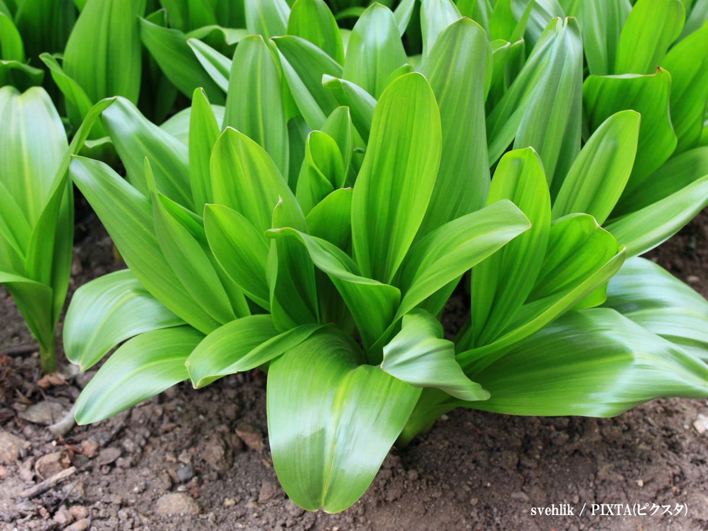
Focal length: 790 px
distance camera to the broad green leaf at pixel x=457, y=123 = 63 centimeters
